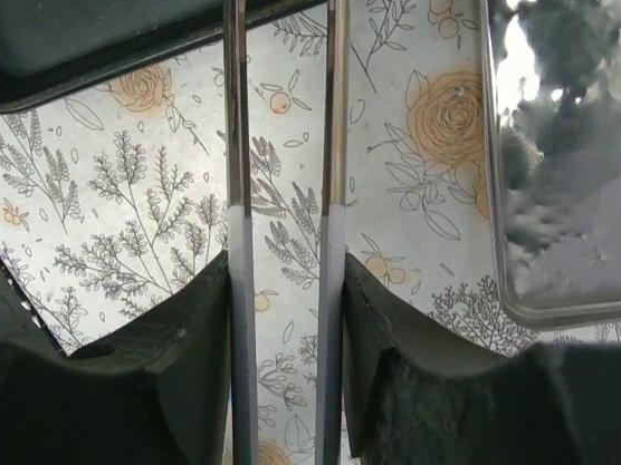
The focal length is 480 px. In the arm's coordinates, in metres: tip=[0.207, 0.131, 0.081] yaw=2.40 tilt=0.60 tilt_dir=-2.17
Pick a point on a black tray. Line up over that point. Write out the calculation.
Black tray: pixel (29, 12)
Going straight down, the gripper lands at: (304, 194)
Offset right in the picture ≈ -0.120 m
Offset up in the picture ≈ 0.082 m
Picture right, in the arm's axes = (cos(yaw), sin(yaw)) = (cos(2.40), sin(2.40)) = (-0.737, 0.675)
Picture up, in the arm's axes = (-sin(yaw), cos(yaw)) = (-0.675, -0.737)
Move = offset right × picture right + offset up × picture up = -0.120 × (-0.737, 0.675) + 0.082 × (-0.675, -0.737) = (0.033, -0.141) m
New position = tip + move = (0.207, 0.131) + (0.033, -0.141) = (0.240, -0.010) m
Length of the move = √(0.033² + (-0.141)²) = 0.145 m
Lined up already (within 0.02 m)? 0.145 ≥ 0.02, so no
